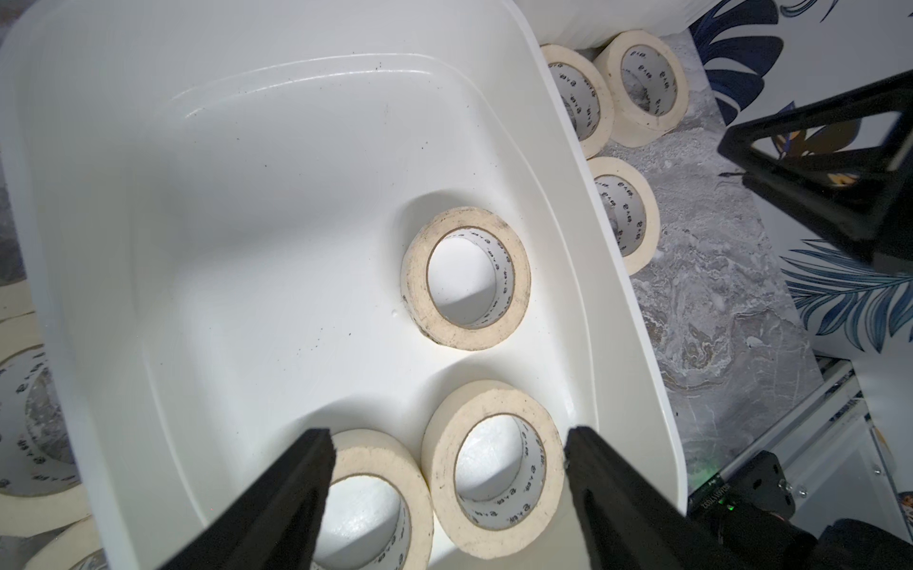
With depth held fixed, what translation aligns the gripper with the roll at x=492, y=527? Tell me briefly.
About 33 millimeters to the right and 190 millimeters down.
Compute the distance along the gripper's forward axis from the finger tips to the roll at x=492, y=527. Tell me briefly.
Approximately 72 millimeters.
Sideways adjustment for the shallow white plastic tub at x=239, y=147? Tell me briefly.
About 172 millimeters to the left.
How far does the arm still need to advance before the fingertips are even with the shallow white plastic tub? Tell me briefly.
Approximately 213 millimeters.
